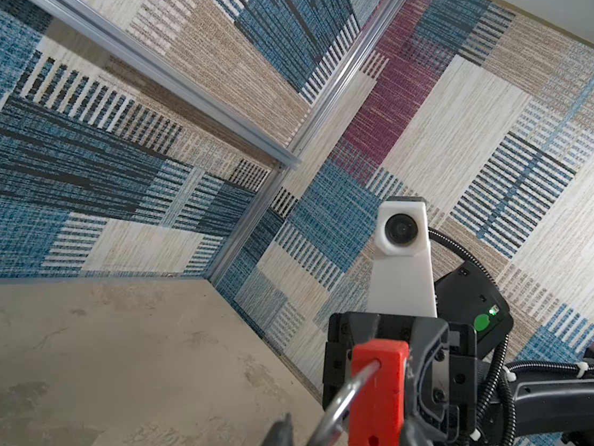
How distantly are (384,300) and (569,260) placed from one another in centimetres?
65.1

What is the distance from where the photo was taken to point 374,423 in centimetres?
13.4

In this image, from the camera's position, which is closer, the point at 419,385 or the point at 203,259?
the point at 419,385

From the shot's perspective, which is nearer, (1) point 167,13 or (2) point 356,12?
(1) point 167,13

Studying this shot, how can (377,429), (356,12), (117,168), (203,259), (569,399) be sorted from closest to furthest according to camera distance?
1. (377,429)
2. (569,399)
3. (117,168)
4. (356,12)
5. (203,259)

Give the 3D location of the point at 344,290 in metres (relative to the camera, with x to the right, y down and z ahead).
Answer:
(0.120, 0.157, 0.882)

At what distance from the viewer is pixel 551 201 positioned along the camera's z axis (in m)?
0.69

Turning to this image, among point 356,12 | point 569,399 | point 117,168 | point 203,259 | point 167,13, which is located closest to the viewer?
point 569,399

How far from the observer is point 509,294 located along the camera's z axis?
0.71 m

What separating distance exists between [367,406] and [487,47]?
0.88m

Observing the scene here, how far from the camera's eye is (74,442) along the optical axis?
1.476ft

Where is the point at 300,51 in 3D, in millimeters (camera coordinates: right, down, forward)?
(13, -341, 785)

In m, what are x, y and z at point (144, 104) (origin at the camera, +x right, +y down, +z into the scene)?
(-0.243, -0.180, 0.638)

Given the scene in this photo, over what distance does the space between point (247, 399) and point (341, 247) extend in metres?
0.39

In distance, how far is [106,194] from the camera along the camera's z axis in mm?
685

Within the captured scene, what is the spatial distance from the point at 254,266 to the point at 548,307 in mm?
715

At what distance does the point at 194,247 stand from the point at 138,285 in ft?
0.59

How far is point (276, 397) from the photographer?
0.74 meters

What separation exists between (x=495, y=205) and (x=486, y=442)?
0.56 metres

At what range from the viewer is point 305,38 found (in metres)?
0.78

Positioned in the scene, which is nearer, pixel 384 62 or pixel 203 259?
pixel 384 62

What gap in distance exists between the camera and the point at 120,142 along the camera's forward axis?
2.133ft

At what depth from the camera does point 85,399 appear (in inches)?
19.94
